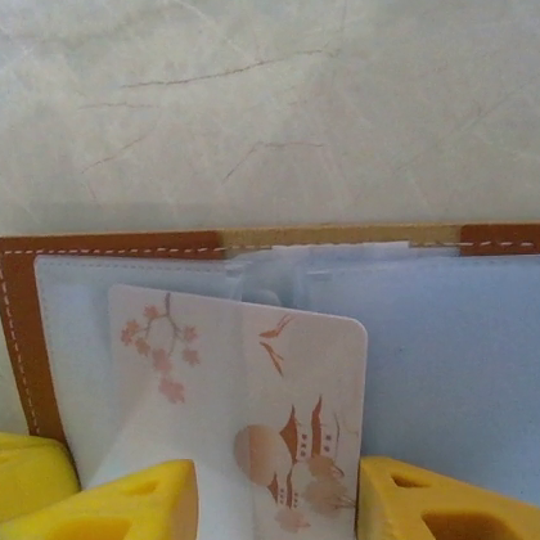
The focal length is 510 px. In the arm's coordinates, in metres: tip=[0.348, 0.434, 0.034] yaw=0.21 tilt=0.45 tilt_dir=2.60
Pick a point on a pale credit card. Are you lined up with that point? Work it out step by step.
Pale credit card: at (271, 385)
Spot straight below the gripper: (285, 468)
Error right in the image ≈ -0.001 m
Error up in the image ≈ 0.018 m
Image right, in the arm's axes = (cos(yaw), sin(yaw)) = (cos(0.21), sin(0.21)) = (0.978, 0.208)
Image up, in the arm's axes = (-sin(yaw), cos(yaw)) = (-0.208, 0.978)
Move = error right × image right + error up × image up = -0.001 × (0.978, 0.208) + 0.018 × (-0.208, 0.978) = (-0.005, 0.017) m
Target = tip + move = (0.348, 0.434) + (-0.005, 0.017) = (0.343, 0.451) m
Length of the move = √((-0.005)² + 0.017²) = 0.018 m
Lined up (within 0.02 m)? 0.018 < 0.02, so yes
